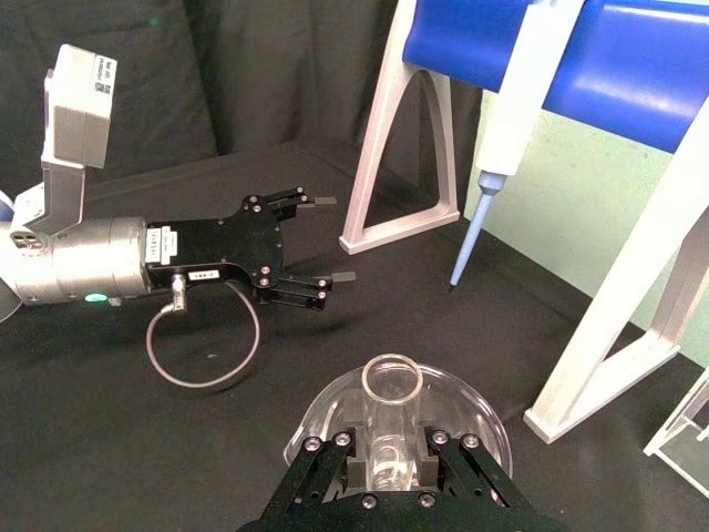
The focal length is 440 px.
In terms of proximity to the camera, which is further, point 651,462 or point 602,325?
point 651,462

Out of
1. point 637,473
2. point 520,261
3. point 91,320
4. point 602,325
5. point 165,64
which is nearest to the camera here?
point 602,325

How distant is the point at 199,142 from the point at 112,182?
0.473 ft

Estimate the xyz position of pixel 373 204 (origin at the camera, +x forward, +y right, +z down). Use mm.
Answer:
(608, 28, -87)

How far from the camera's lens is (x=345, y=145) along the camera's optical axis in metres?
0.759

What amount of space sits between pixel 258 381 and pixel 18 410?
0.188m

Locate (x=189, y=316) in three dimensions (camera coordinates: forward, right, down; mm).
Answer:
(424, -159, 48)

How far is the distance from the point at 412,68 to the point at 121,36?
0.401 meters

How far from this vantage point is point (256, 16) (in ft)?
2.104

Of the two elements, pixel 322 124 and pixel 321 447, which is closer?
pixel 321 447

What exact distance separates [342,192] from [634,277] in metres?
0.432

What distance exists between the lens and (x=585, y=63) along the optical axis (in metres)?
0.267

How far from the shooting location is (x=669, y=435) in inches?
12.27

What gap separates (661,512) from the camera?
28.3cm

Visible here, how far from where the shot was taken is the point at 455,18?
353mm

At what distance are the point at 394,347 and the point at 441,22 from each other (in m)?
0.285

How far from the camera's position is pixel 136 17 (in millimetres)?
560

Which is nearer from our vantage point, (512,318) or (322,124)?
(512,318)

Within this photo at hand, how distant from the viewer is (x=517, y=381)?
14.51 inches

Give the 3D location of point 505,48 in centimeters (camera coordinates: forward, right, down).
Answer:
(31.6, 11.1, -16.0)

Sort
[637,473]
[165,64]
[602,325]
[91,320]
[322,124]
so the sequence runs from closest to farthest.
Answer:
[602,325] → [637,473] → [91,320] → [165,64] → [322,124]

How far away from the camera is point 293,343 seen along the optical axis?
1.314ft

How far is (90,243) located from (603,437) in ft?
1.287
